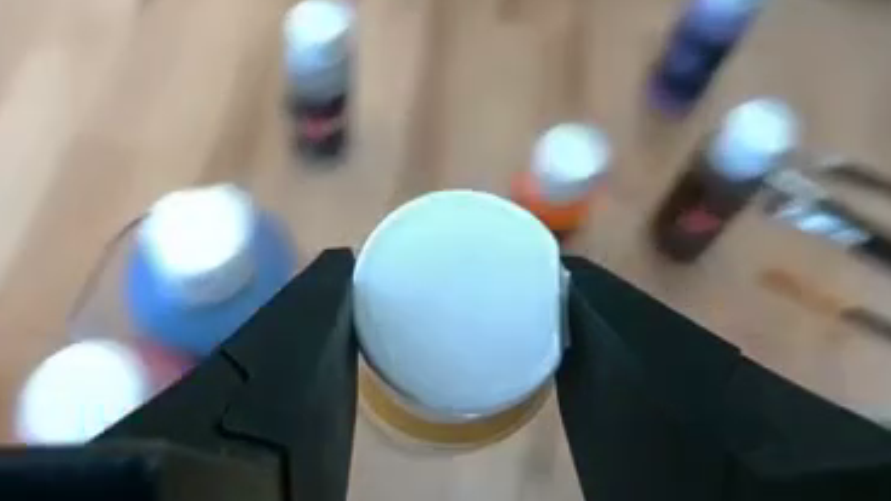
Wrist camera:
What's the white cap located at (199, 223)'s width? Give it in centimeters. Leave out the unit.
2.8

